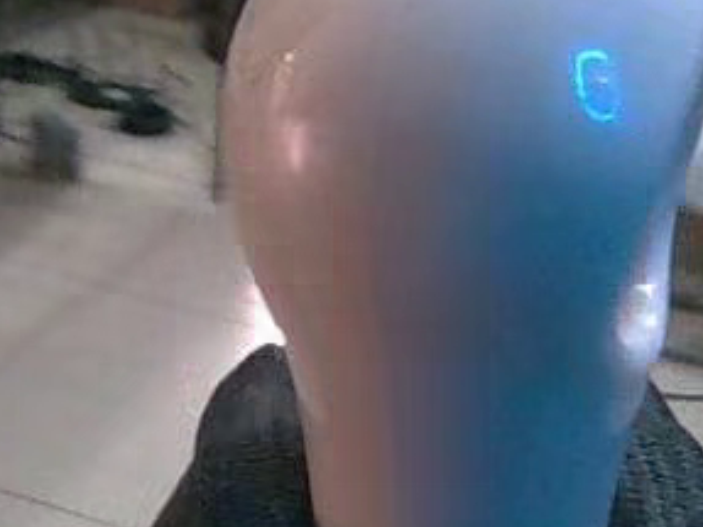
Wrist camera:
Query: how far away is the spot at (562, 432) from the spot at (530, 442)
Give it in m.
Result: 0.002 metres
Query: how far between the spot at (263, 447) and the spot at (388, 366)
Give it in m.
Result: 0.018 metres
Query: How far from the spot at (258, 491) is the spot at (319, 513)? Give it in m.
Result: 0.005 metres
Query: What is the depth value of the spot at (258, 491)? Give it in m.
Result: 0.067 metres
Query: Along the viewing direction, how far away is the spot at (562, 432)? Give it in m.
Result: 0.057 metres
